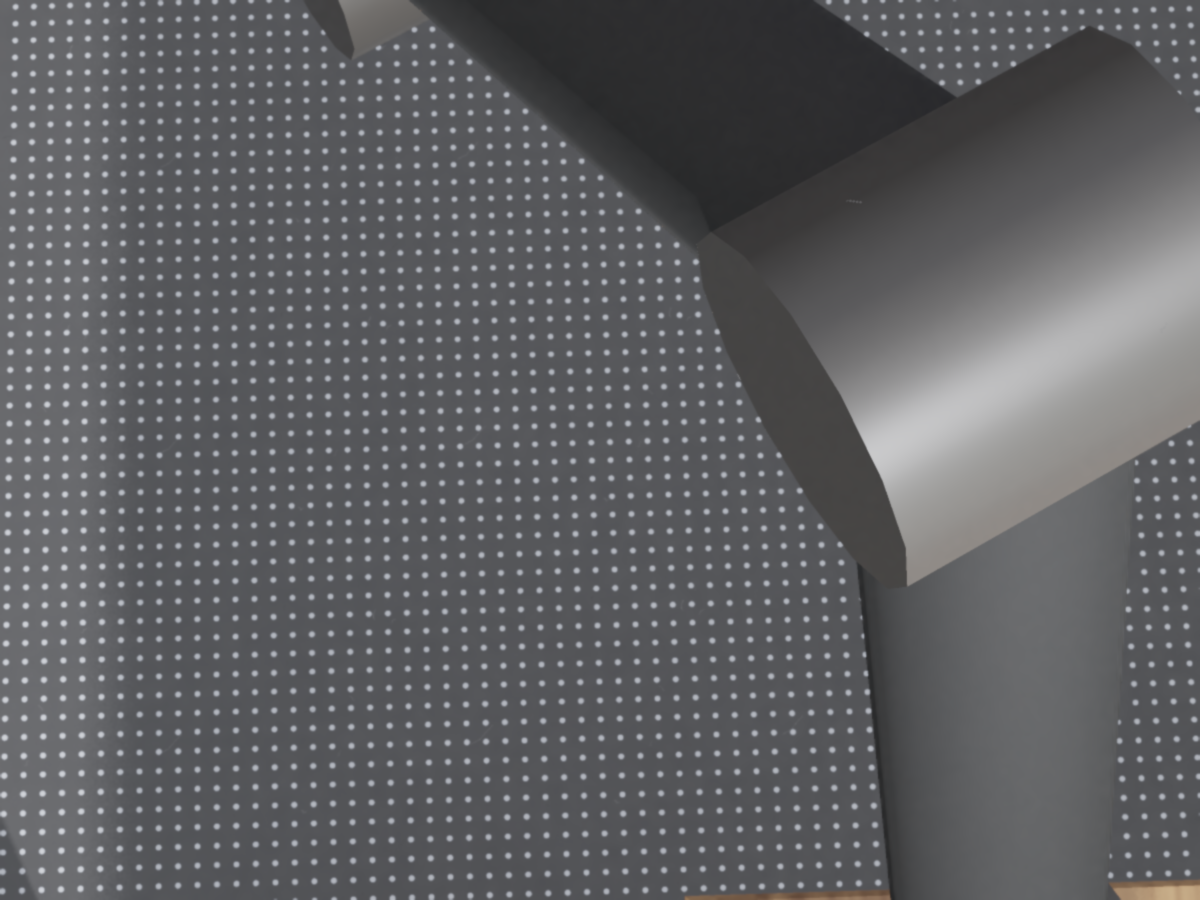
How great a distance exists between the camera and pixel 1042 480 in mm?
483

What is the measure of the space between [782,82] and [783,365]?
63mm

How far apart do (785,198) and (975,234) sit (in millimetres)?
31

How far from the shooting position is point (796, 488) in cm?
189.1

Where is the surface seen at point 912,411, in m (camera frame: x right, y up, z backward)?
(0.044, 0.005, -0.468)

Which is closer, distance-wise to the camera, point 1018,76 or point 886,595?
point 1018,76

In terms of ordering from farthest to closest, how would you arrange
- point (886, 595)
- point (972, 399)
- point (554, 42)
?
point (554, 42)
point (886, 595)
point (972, 399)

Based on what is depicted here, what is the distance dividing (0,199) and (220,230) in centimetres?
12.9

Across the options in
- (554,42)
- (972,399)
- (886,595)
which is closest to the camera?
(972,399)

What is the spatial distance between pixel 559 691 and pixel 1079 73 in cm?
138.9

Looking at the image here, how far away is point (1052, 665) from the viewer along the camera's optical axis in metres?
0.564

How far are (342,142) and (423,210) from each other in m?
0.064

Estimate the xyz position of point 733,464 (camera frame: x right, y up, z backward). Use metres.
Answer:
(0.076, -0.008, -1.894)

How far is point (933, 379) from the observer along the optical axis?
0.468m

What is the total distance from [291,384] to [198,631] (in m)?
0.153

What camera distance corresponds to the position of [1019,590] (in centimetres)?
53.4

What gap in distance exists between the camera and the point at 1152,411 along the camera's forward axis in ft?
1.586

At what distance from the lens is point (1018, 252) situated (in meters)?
0.471

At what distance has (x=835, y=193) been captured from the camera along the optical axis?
1.583 feet

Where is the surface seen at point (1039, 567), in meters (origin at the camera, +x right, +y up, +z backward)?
(0.070, -0.019, -0.528)

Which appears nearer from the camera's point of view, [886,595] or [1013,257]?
[1013,257]

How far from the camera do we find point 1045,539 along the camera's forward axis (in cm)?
52.0
